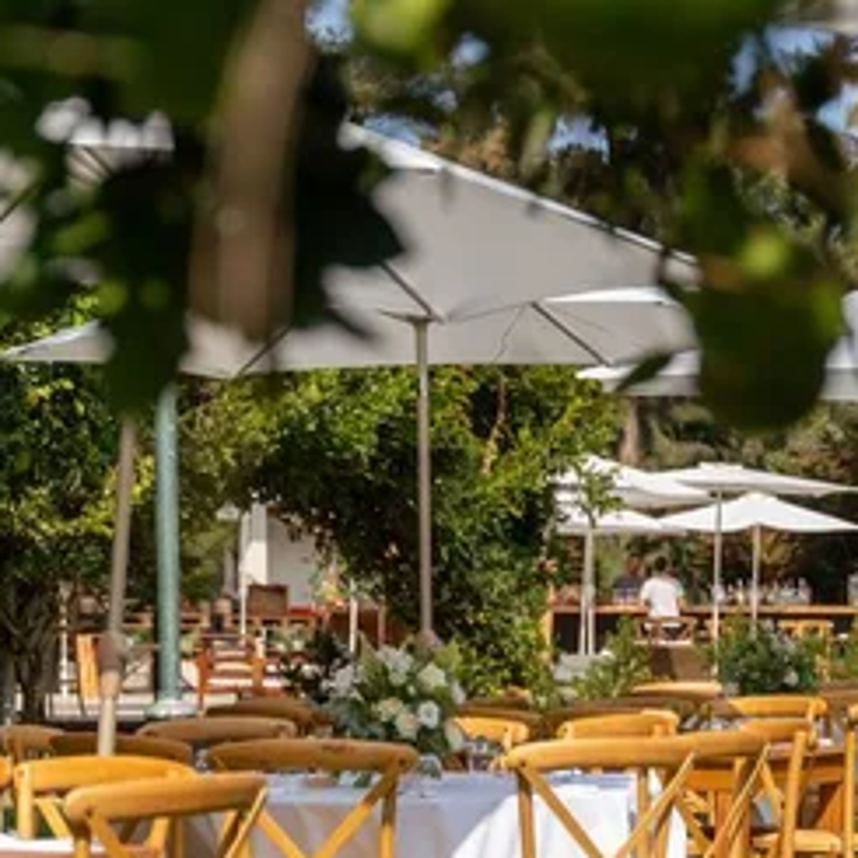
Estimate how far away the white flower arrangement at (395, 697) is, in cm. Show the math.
Opposite edges: (326, 703), (461, 703)
True size ≈ 35.9 cm
Apparent size = 461 − 326 = 135 px
Focal length ≈ 2840 px
Distance from the camera = focal length × true size ÷ apparent size = 2840 × 35.9 ÷ 135 = 755.2 cm
